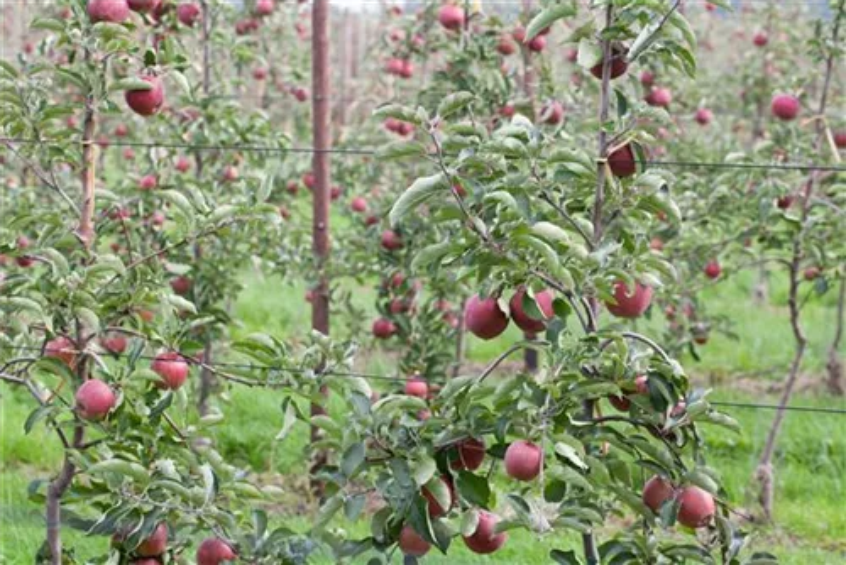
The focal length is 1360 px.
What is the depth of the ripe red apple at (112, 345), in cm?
434.4
